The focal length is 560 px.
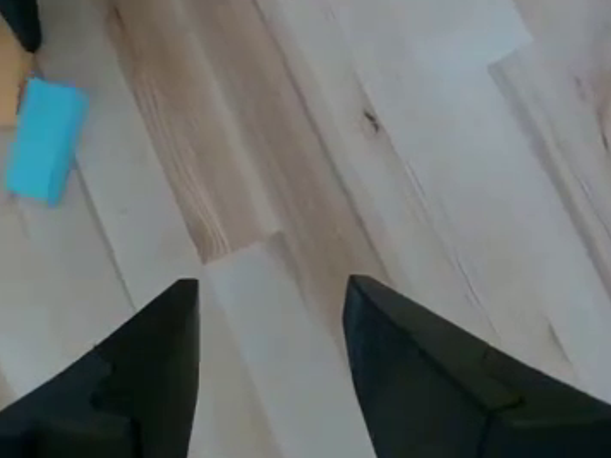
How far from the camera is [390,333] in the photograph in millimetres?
84

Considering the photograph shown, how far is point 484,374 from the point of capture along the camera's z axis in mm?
71

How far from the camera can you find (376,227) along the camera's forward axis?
0.854 feet

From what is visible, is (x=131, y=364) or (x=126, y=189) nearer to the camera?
(x=131, y=364)

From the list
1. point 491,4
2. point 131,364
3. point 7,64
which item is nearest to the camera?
point 131,364

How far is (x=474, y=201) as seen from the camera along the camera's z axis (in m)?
0.254

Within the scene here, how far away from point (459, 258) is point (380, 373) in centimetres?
17.5

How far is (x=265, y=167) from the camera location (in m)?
0.268

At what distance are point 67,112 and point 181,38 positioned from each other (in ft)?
0.228

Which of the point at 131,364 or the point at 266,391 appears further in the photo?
the point at 266,391

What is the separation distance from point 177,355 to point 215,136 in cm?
20.5

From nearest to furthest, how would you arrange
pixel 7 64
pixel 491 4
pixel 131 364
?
pixel 131 364
pixel 491 4
pixel 7 64

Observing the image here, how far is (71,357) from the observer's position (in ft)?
0.940

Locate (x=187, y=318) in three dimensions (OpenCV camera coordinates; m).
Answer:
(-0.019, 0.014, 0.086)

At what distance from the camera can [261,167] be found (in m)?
0.268

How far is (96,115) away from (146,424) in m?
0.252

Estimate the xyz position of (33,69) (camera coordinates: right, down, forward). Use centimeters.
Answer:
(-15.1, -8.9, 28.6)

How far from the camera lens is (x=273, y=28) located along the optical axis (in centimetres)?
26.5

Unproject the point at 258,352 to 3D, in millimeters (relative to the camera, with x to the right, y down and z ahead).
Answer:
(-24, 59, 270)

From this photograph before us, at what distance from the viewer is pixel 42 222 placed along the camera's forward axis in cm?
28.8

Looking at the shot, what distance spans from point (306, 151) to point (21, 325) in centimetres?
18.4

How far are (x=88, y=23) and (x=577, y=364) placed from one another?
0.283m

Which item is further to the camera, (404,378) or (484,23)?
(484,23)
